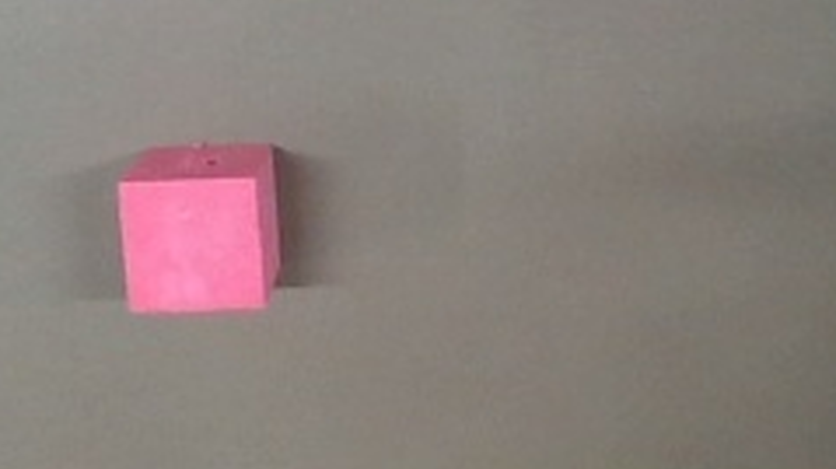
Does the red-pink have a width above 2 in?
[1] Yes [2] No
1
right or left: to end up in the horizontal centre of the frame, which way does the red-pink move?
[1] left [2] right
2
